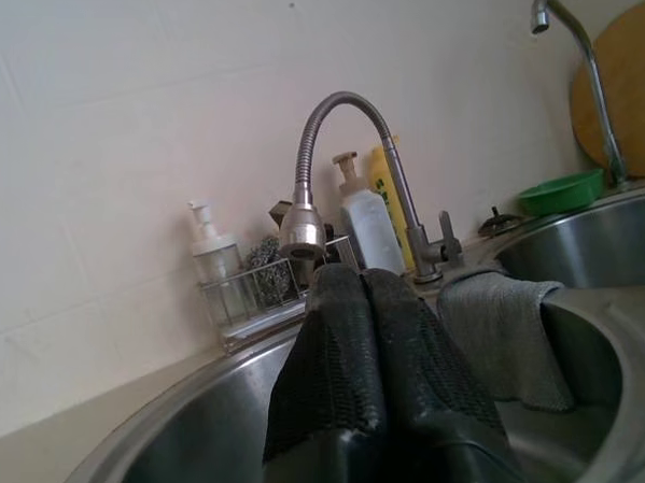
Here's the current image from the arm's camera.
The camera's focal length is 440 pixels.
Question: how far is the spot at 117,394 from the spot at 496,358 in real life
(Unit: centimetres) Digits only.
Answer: 40.7

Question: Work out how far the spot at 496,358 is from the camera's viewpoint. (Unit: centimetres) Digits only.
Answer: 42.2

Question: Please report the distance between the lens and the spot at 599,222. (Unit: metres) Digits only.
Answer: 0.626

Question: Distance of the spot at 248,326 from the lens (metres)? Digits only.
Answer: 0.505

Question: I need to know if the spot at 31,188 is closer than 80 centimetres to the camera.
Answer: yes

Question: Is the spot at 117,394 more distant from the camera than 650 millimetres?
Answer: no

